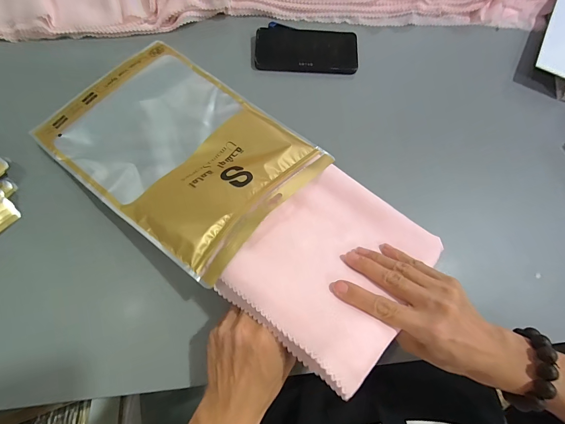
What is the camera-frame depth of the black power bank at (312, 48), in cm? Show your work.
Edges: (253, 46), (357, 51)
True size across the line of sight ≈ 16.7 cm
Size in pixels = √((357 - 253)² + (51 - 46)²) = 104 px
Focal length ≈ 300 px
Distance from the camera = focal length · true size / size in pixels = 300 · 16.7 / 104 = 48.2 cm
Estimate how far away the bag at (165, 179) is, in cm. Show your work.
Edges: (98, 80), (264, 219)
True size across the line of sight ≈ 28.9 cm
Size in pixels = √((264 - 98)² + (219 - 80)²) = 217 px
Distance from the camera = focal length · true size / size in pixels = 300 · 28.9 / 217 = 40.0 cm
